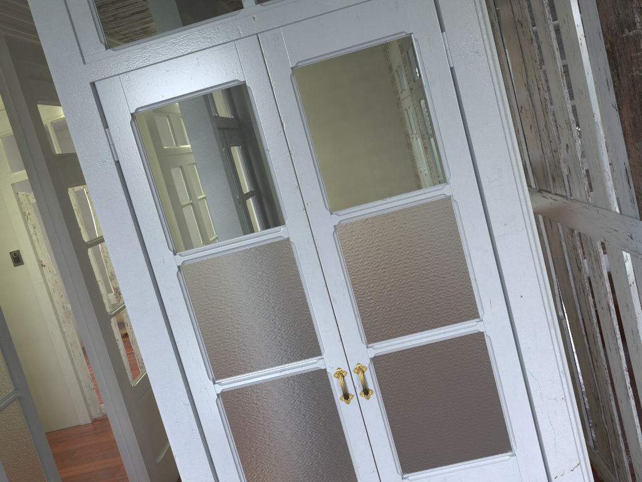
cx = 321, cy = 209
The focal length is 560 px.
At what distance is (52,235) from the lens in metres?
2.98

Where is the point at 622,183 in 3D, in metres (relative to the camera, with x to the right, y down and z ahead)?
(0.86, -0.08, 1.59)

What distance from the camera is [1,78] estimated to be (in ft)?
9.45

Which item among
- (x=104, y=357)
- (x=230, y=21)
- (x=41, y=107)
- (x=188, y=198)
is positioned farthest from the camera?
(x=41, y=107)

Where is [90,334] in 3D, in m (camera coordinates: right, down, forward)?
(-1.26, 0.68, 3.04)

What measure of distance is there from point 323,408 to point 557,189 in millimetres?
1217

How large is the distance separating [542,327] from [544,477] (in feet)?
1.62

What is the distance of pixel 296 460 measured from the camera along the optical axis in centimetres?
180

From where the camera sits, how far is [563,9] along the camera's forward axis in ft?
5.51

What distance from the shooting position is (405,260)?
1692mm

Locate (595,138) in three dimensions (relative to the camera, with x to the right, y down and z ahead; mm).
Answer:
(836, -218, 1691)

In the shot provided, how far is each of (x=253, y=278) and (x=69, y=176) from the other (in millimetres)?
1976

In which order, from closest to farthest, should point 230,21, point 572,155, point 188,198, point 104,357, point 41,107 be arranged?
point 230,21
point 188,198
point 572,155
point 104,357
point 41,107

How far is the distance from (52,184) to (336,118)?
1962 millimetres

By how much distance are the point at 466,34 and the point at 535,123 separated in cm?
80

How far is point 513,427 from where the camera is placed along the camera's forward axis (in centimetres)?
173

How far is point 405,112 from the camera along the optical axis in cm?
163

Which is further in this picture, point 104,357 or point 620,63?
point 104,357

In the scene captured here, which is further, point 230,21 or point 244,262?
point 244,262

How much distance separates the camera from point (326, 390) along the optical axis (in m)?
1.76

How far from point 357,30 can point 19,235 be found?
4142 mm

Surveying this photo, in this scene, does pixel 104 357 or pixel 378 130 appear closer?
pixel 378 130

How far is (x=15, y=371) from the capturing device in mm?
2310
